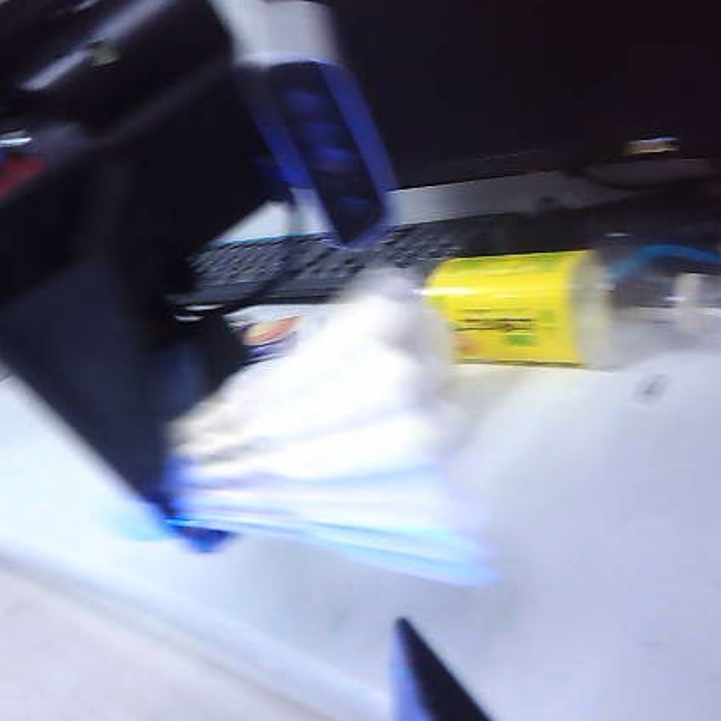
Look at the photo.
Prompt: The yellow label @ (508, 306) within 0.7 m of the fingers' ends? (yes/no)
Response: yes

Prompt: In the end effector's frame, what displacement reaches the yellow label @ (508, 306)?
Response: 0.146 m right, 0.138 m down, 0.323 m forward

